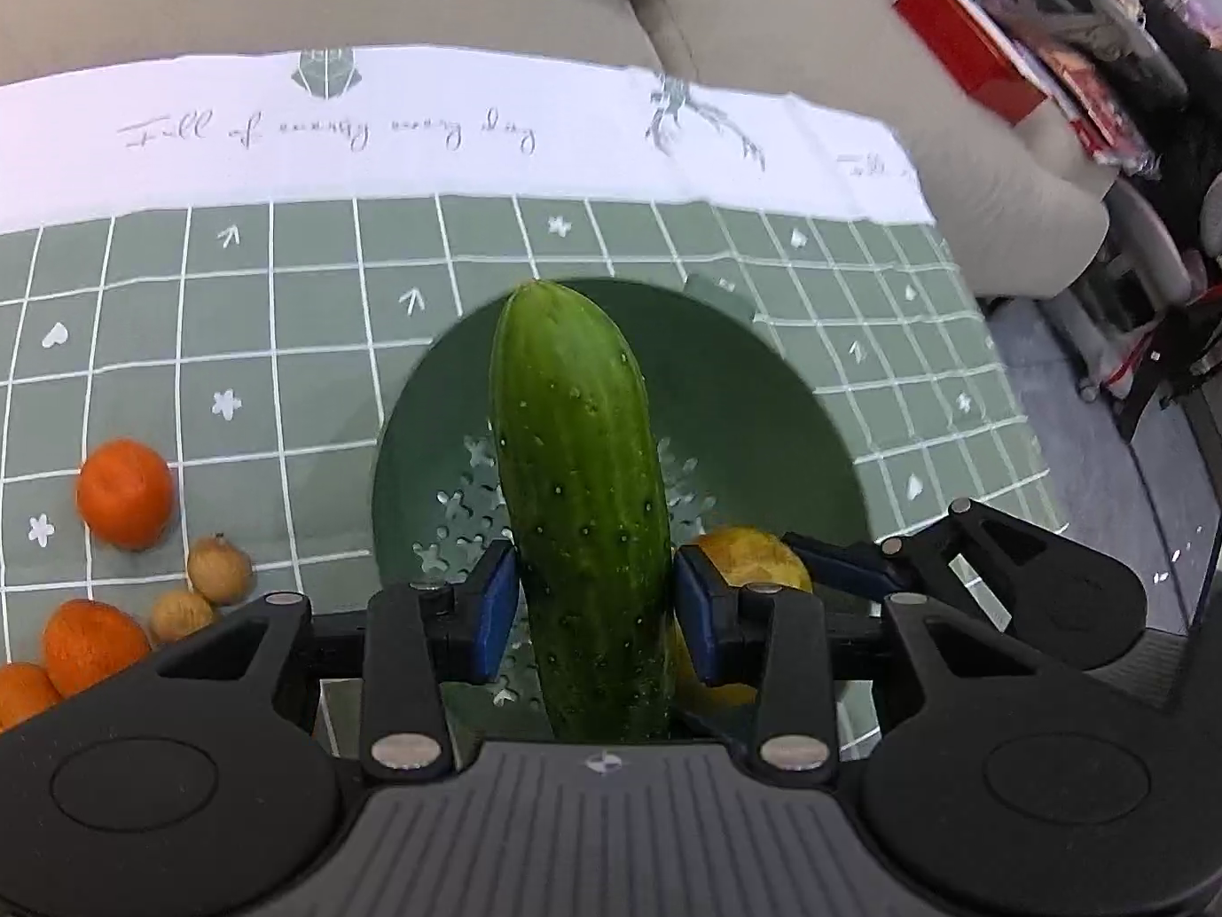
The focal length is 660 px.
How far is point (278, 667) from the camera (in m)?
0.070
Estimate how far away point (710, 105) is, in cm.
49.7
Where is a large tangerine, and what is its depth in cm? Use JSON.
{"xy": [123, 480], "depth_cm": 19.7}
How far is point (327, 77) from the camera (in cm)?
36.8
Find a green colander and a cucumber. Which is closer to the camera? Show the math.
Green colander: pixel (749, 451), depth ≈ 29.9 cm
Cucumber: pixel (582, 483), depth ≈ 12.5 cm
Depths: 12.5 < 29.9
Closer to the camera: cucumber
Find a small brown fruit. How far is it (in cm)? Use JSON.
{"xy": [217, 568], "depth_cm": 20.9}
